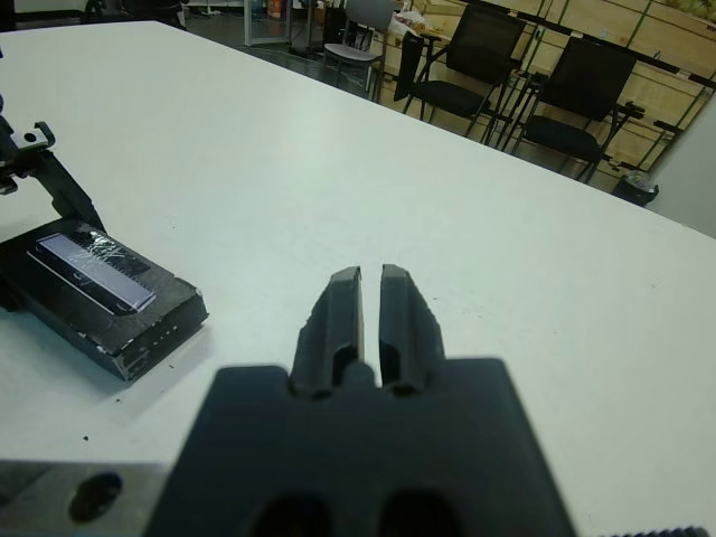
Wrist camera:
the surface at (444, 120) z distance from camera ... 93.9 inches
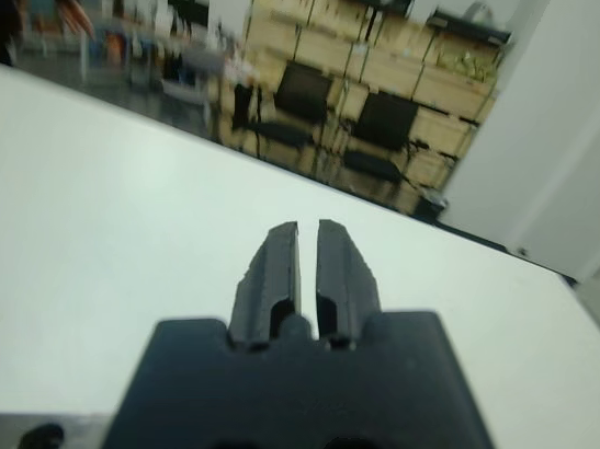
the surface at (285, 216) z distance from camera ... 20.2 inches
